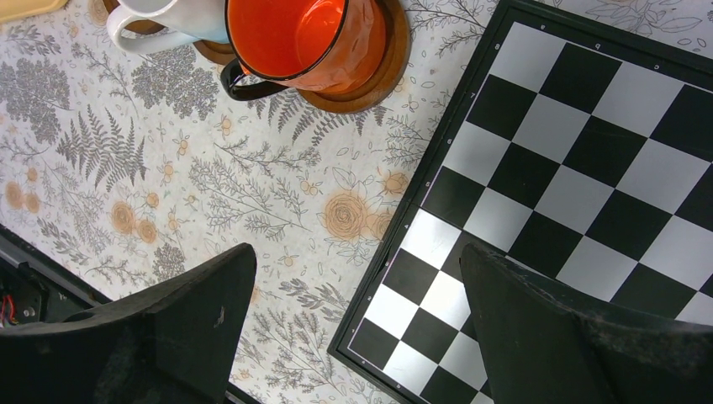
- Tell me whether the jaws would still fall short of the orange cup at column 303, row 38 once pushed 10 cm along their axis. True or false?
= True
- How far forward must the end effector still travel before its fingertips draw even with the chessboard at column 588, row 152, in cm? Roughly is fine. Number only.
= 10
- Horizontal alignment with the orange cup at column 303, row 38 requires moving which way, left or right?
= left
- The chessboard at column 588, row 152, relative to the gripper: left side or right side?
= right
